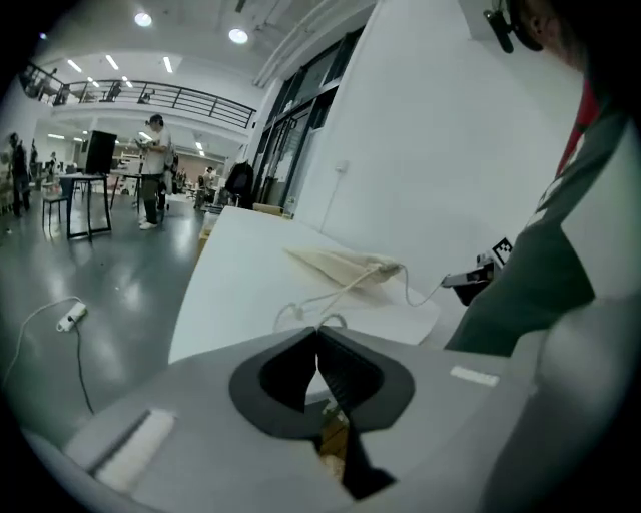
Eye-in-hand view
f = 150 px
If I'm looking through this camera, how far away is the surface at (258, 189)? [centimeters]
That's 330.5 cm.
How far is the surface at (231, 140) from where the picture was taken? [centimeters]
The surface at (231, 140) sits about 433.8 cm away.
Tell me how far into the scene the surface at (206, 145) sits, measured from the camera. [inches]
It's roughly 171.4 in from the lens.
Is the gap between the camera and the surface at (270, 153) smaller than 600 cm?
yes
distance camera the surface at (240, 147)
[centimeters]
It's roughly 489.7 cm from the lens.
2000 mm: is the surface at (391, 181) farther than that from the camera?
no
